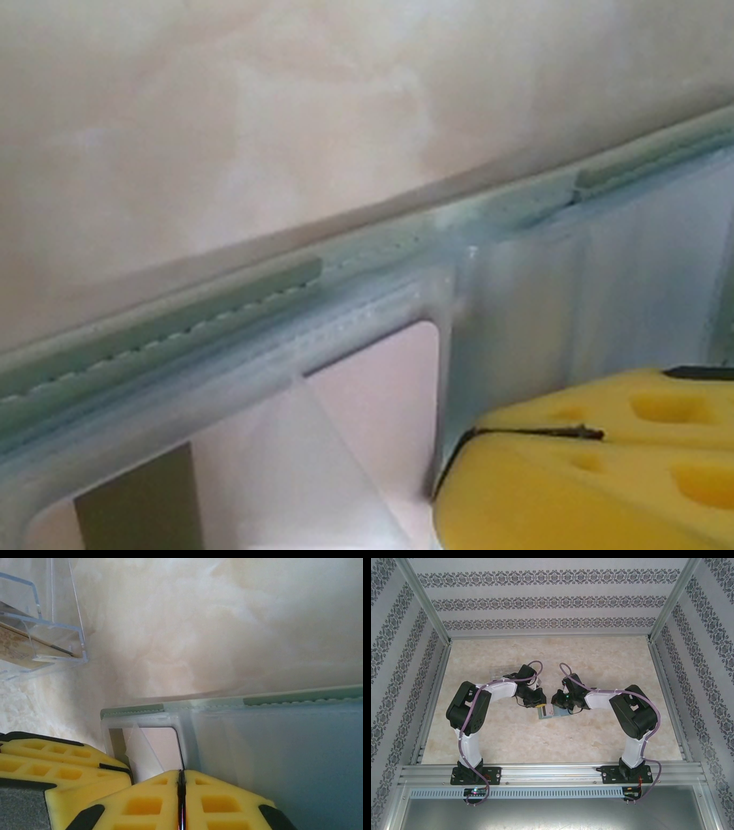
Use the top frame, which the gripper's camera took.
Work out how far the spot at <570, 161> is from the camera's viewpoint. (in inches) 5.0
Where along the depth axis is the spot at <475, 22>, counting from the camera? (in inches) 4.1
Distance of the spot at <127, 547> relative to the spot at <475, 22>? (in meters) 0.072
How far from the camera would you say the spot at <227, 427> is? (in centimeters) 9.0
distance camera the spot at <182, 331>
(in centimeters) 8.7
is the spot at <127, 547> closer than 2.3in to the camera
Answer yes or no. no
